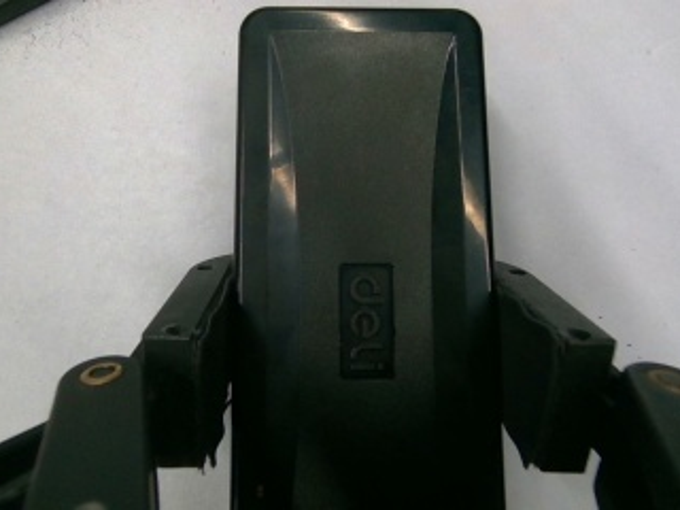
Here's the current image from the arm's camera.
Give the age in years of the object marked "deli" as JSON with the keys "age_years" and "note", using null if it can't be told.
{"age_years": null, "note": "The age can't be told from the photo."}
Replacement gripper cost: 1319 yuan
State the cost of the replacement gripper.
1319 yuan
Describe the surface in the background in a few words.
A plain, whitish surface
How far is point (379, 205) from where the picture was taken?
3.1in.
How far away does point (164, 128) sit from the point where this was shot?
4.4in.
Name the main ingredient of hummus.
Chickpeas
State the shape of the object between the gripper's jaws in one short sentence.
It is a long rectangle with rounded corners.
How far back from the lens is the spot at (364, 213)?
3.1in.
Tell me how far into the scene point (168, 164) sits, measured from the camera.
4.3in.
